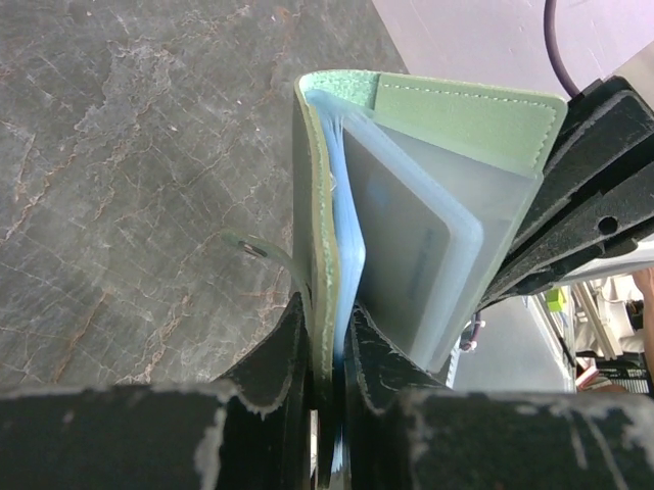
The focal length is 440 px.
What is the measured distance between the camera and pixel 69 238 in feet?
0.69

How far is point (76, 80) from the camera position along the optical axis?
9.22 inches

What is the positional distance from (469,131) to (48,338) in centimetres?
18.9

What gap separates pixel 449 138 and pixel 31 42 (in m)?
0.21

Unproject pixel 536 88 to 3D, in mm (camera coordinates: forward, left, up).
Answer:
(632, -304, 227)

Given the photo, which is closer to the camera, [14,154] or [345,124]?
[345,124]

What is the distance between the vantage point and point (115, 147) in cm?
24.2

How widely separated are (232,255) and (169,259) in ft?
0.15

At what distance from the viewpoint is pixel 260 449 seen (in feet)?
0.16

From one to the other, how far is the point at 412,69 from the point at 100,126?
55.0 cm

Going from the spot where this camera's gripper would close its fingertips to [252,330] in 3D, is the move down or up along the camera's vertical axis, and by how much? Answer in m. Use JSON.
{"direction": "down", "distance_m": 0.035}

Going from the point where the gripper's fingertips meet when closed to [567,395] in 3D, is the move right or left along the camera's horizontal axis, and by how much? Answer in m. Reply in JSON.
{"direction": "right", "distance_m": 0.019}

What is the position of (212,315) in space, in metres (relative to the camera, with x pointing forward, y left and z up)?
(0.260, 0.067, -0.042)

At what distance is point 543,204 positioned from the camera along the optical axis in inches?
7.44

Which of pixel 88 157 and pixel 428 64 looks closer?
pixel 88 157

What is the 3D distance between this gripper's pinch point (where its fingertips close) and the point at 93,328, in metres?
0.12

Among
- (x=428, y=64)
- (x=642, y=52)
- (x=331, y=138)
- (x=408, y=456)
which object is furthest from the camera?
(x=428, y=64)

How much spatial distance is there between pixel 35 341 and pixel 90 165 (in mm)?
91

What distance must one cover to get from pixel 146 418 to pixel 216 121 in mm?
297

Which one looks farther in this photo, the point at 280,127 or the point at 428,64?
the point at 428,64

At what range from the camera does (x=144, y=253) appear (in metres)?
0.24

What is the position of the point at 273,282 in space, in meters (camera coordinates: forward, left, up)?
(0.307, 0.037, -0.026)

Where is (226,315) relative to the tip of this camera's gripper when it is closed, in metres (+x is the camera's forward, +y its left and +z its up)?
(0.118, 0.061, -0.024)

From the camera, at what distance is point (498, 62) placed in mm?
633

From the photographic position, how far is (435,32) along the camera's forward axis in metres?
0.64

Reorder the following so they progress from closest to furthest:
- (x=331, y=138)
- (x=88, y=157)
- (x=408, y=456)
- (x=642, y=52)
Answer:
1. (x=408, y=456)
2. (x=331, y=138)
3. (x=642, y=52)
4. (x=88, y=157)

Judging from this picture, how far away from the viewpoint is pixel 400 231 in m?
0.11
